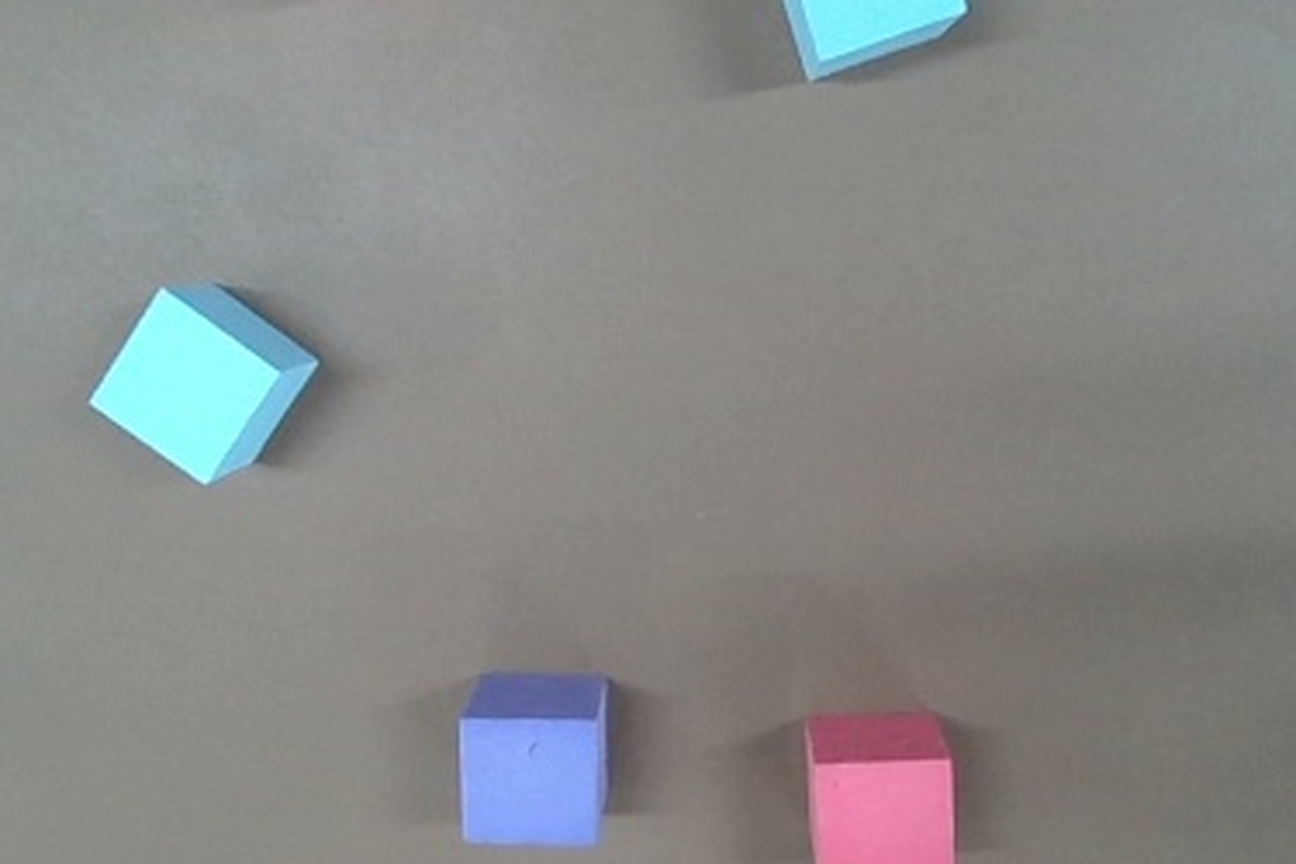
1. The light blue block near (x=202, y=381) stays where it is. Does the purple cube near (x=533, y=727) need to be moved left or right to reach it?
left
2. Determine whether the purple cube near (x=533, y=727) is down or up from the light blue block near (x=202, y=381) in the image.
down
3. Is the light blue block near (x=202, y=381) narrow enough to fit between fingers that open to 10 cm?
yes
4. Given a 13 cm finger opening, is the purple cube near (x=533, y=727) too wide?
no
